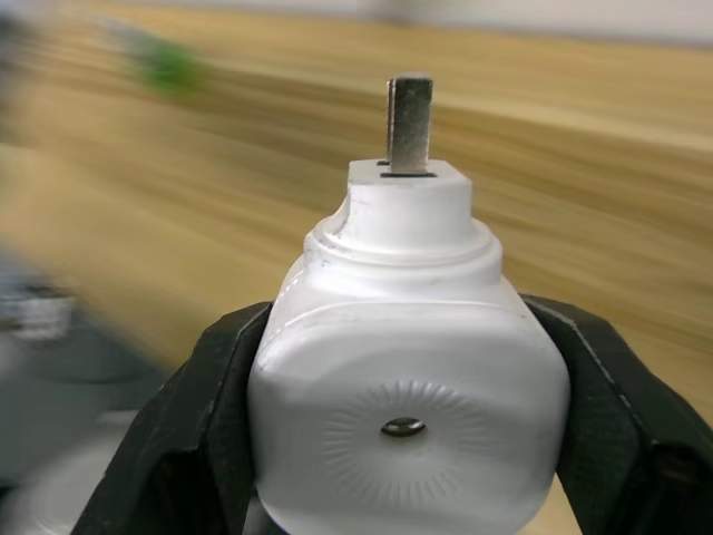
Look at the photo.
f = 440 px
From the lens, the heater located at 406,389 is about 7 cm away.
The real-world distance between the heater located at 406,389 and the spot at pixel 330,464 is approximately 2 cm.
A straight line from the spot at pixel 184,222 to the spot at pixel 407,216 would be 35 cm long.
